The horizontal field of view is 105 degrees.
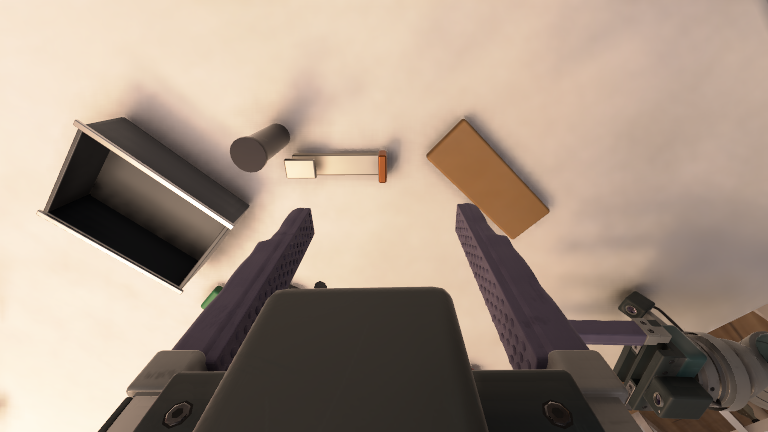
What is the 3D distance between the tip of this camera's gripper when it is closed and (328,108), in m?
0.161

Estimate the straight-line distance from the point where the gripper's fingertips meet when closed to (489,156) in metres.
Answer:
0.167

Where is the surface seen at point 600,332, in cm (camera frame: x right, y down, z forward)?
(19.9, 10.7, 27.2)

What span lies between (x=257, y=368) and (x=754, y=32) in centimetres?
42.4

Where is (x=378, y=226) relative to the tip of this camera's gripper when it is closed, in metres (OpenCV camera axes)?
(-0.006, 0.010, 0.169)

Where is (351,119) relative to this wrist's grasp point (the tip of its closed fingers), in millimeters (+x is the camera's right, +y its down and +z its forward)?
(-31, -94, 116)

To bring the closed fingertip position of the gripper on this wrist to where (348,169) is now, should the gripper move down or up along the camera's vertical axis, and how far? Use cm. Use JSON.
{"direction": "up", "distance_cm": 4.9}

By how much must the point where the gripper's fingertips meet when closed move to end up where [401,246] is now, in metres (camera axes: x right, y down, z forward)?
(0.021, 0.034, 0.181)

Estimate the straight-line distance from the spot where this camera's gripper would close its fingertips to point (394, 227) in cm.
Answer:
17.1

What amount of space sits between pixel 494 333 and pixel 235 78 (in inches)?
17.09

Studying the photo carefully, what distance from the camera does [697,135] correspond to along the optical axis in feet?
0.940

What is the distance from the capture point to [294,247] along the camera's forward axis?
0.449 feet

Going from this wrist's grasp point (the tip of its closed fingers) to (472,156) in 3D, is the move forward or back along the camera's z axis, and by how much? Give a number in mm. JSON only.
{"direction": "forward", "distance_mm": 118}

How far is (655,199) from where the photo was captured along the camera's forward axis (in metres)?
0.318

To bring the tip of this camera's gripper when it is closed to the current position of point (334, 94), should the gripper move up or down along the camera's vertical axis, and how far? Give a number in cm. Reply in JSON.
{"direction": "up", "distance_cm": 11.4}

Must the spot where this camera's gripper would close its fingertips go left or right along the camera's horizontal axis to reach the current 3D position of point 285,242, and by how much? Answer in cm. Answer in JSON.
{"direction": "left", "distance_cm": 4.4}

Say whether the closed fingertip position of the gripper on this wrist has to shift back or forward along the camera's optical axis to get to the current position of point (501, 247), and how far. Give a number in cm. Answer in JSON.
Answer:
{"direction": "back", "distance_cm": 4.9}

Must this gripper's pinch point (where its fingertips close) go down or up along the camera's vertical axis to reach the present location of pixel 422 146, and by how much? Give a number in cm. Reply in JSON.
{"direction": "up", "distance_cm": 7.1}

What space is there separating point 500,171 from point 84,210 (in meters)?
0.427

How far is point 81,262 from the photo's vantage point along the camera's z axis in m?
0.368
